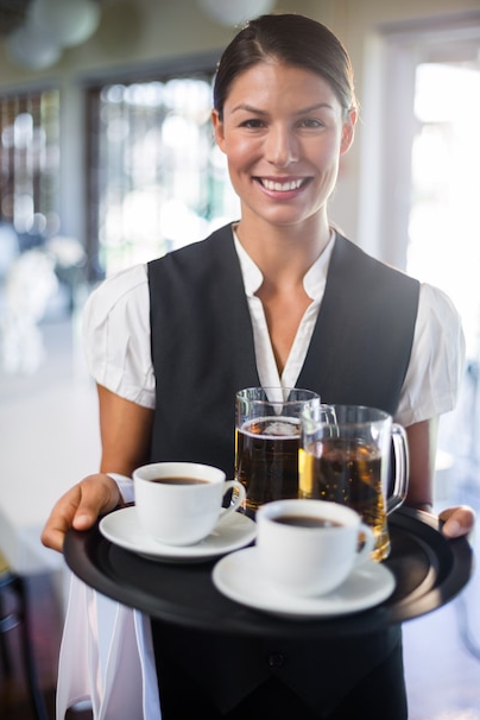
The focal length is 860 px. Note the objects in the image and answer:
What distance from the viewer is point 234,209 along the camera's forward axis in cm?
678

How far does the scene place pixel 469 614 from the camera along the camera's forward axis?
3171mm

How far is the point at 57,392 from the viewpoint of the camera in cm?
441

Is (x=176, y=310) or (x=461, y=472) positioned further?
(x=461, y=472)

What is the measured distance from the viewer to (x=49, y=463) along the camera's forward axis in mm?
2984

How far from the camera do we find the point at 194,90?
684 cm

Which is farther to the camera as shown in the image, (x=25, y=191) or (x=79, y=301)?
(x=25, y=191)

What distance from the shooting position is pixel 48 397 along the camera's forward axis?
4.24 meters

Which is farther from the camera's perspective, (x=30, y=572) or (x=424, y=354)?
(x=30, y=572)

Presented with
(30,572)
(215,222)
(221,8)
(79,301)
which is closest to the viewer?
(30,572)

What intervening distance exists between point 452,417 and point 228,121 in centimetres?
386

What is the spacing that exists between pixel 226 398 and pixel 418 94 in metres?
3.62

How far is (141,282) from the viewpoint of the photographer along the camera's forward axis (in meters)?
1.30

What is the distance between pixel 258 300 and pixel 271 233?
104 mm

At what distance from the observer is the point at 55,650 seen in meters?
2.86

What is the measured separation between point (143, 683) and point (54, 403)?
2.97m

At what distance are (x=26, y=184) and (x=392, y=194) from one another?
5636mm

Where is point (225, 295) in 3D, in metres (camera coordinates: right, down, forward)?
(-0.02, -0.10, 1.31)

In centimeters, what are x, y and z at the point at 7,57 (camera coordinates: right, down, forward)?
(-240, -313, 884)

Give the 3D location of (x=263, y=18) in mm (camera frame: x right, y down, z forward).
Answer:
(35, -510, 1276)

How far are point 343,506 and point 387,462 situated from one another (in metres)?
0.14

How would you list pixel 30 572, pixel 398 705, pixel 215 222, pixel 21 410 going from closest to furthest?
pixel 398 705, pixel 30 572, pixel 21 410, pixel 215 222

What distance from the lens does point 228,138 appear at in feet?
4.02
